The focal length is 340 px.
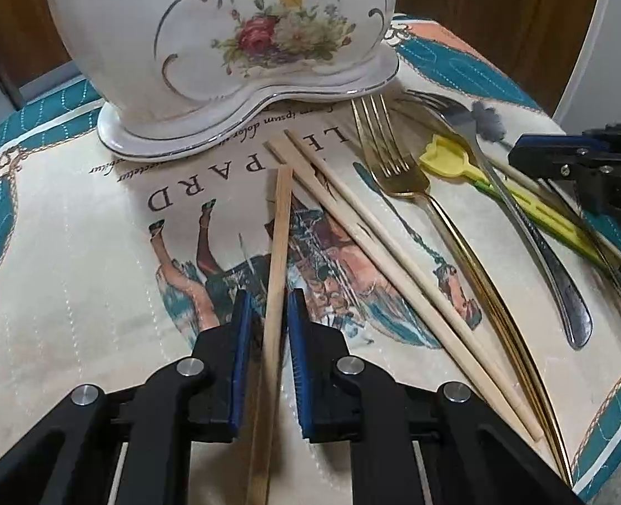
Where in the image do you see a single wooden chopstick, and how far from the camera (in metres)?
(279, 237), 0.142 metres

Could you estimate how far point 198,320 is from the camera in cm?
12.6

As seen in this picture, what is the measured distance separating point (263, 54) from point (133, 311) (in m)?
0.127

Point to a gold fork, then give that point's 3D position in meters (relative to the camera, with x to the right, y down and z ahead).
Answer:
[392, 165], at (0.042, -0.043, 0.166)

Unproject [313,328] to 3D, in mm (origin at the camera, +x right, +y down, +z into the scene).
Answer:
(1, 23, 102)

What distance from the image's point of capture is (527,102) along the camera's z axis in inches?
8.03

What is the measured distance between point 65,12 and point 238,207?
11.5 centimetres

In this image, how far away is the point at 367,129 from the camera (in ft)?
0.565

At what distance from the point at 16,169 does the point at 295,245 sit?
0.194m

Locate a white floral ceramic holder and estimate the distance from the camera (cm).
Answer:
(214, 10), 10.0 cm

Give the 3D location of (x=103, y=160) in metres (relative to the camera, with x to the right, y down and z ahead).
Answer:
(-0.121, -0.052, 0.169)

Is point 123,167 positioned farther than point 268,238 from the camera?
Yes

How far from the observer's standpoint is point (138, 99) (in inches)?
4.85

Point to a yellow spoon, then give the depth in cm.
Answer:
[446,161], 16.6 cm

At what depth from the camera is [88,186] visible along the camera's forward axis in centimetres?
15.9

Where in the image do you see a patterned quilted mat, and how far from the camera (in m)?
(59, 255), 0.137 m

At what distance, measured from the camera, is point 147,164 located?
0.167 m

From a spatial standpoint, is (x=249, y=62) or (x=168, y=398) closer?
(x=168, y=398)

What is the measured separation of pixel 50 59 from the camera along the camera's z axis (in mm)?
992

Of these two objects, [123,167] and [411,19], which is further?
[411,19]

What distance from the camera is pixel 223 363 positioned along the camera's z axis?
8.6 centimetres

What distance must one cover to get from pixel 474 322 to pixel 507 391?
0.033 meters
